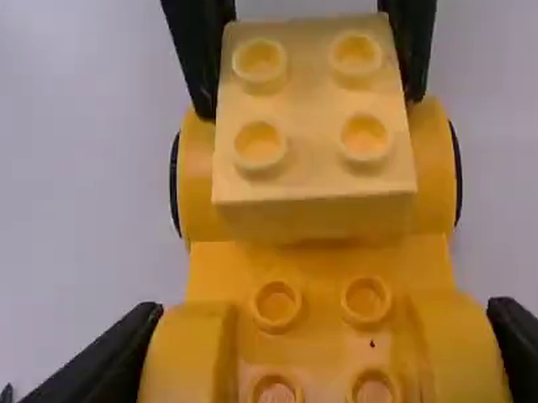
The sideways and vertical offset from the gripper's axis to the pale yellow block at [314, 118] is 0.1 in to the left and 1.5 in up.
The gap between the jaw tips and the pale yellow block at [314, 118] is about 1.6 in.
